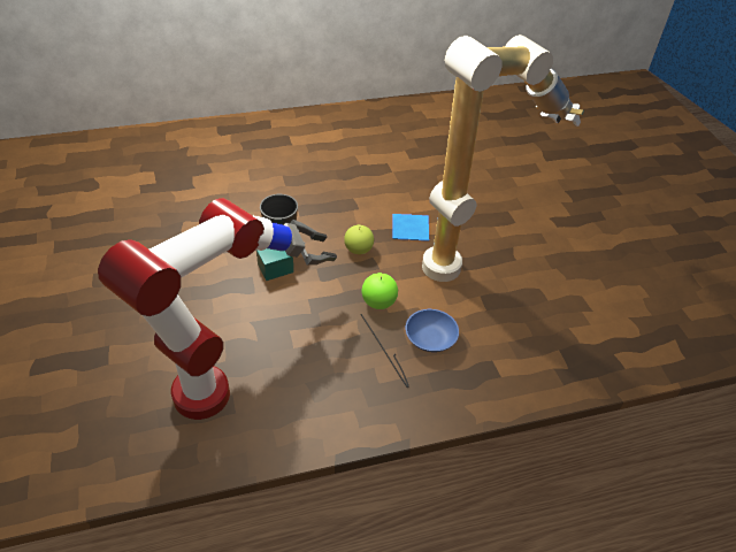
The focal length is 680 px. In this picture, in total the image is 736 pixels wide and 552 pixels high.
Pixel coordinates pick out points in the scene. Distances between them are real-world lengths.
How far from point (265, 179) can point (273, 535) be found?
0.995 m

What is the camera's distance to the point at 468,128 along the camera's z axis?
48.30 inches

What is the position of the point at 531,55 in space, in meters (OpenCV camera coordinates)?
(0.302, -0.405, 1.247)

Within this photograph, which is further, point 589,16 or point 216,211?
point 589,16

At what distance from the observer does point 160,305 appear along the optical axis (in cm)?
97.9

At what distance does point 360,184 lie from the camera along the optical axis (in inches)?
68.05

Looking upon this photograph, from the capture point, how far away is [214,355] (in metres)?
1.160

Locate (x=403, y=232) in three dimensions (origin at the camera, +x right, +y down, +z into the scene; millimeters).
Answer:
(83, -102, 1606)

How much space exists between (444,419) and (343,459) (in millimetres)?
206

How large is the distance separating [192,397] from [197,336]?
16.4cm

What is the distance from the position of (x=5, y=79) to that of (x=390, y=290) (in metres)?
1.119

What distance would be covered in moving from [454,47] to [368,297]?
1.714 ft

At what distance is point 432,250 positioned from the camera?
1.494m

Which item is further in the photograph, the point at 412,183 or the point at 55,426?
the point at 412,183

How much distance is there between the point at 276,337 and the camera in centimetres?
138.1

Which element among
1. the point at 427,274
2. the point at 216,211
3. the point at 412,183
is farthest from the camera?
the point at 412,183

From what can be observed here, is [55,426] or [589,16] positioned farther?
[589,16]

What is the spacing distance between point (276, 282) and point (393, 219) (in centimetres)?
34.0

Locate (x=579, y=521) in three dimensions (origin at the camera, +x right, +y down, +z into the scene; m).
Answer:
(0.617, 0.717, 1.979)

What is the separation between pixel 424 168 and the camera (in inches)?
70.30

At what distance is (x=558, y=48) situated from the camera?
2051mm

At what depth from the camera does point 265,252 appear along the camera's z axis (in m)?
1.472

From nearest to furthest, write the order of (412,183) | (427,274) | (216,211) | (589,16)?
1. (216,211)
2. (427,274)
3. (412,183)
4. (589,16)
